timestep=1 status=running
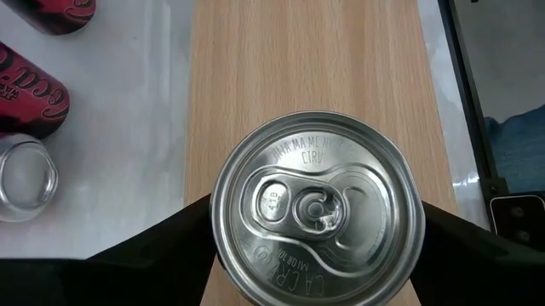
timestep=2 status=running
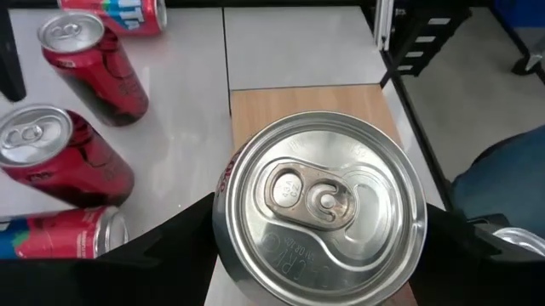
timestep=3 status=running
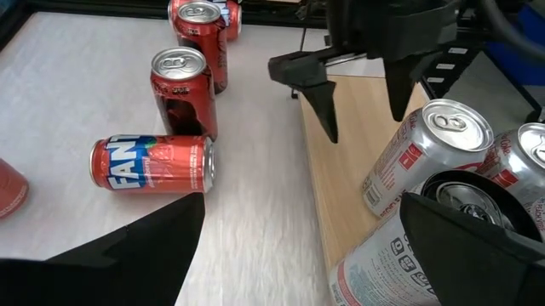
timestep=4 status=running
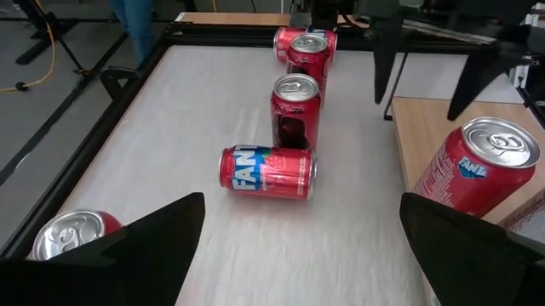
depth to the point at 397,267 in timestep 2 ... 0.076 meters.
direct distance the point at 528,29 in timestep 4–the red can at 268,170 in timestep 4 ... 0.285 meters.
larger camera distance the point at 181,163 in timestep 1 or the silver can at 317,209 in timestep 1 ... The point at 181,163 in timestep 1.
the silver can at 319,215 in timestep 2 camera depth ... 0.080 meters.
